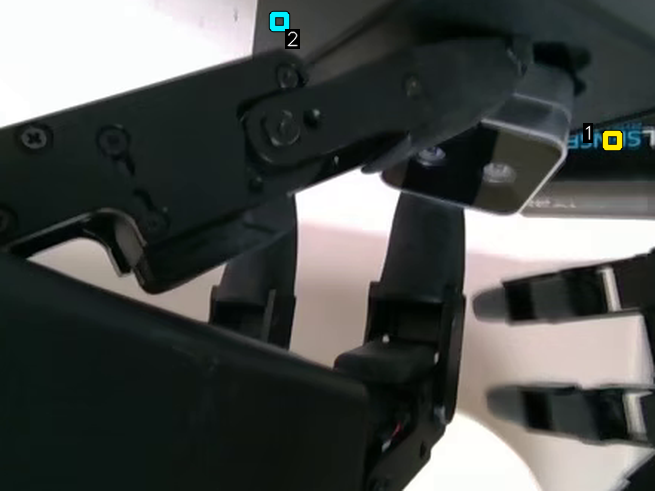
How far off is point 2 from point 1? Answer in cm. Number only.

14.7

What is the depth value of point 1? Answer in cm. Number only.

22.9

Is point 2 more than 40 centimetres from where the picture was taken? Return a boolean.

False

